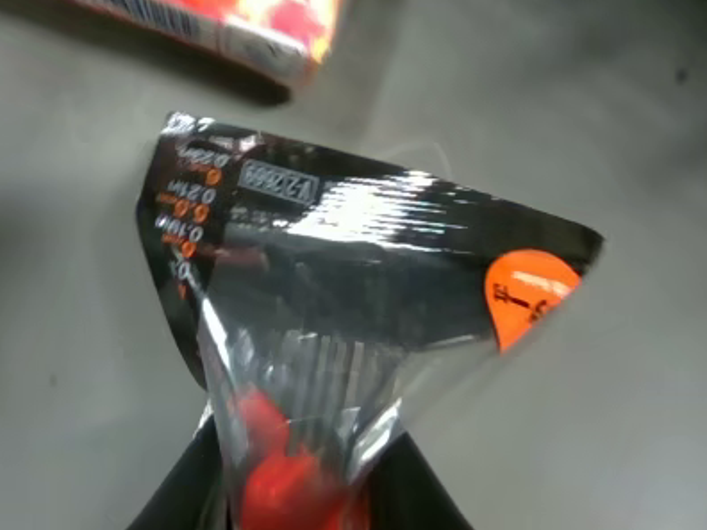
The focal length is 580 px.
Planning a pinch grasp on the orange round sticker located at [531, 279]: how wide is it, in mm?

approximately 18 mm

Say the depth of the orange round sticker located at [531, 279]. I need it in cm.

approximately 11.8 cm

